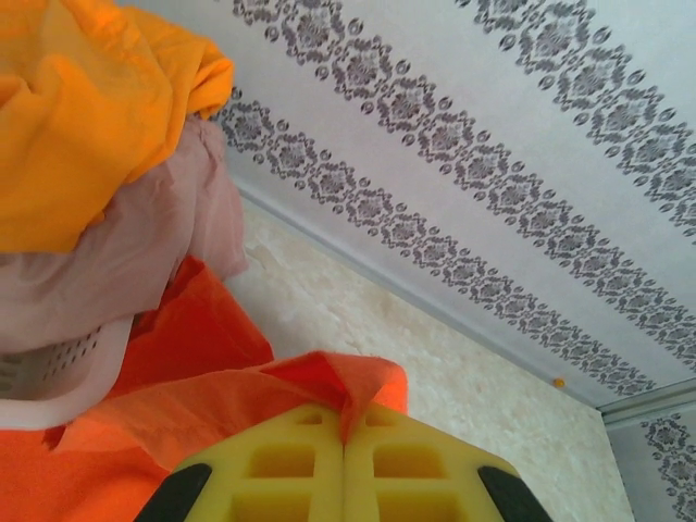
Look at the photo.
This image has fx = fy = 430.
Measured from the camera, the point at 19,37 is 23.7 centimetres away.
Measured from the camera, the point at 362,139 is 48.4 centimetres away.
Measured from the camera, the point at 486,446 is 56.6 centimetres away.
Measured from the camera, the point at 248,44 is 41.8 centimetres away.
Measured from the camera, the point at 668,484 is 74.0 centimetres away.
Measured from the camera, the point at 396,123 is 46.6 centimetres away.
